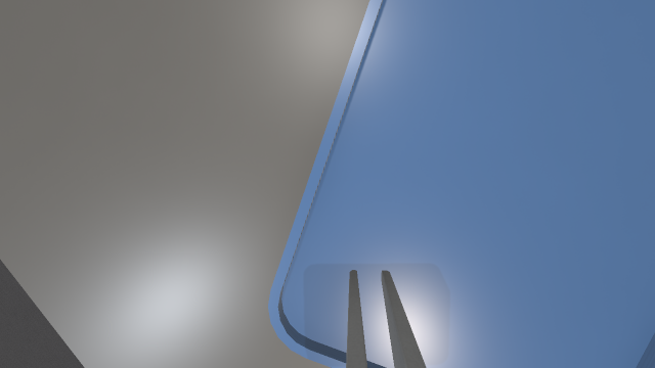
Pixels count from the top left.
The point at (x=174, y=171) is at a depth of 6 in.
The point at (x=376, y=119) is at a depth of 6 in.
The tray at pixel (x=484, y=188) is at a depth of 6 in.
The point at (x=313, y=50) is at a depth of 6 in.
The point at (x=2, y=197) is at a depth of 6 in.
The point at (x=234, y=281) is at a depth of 6 in.
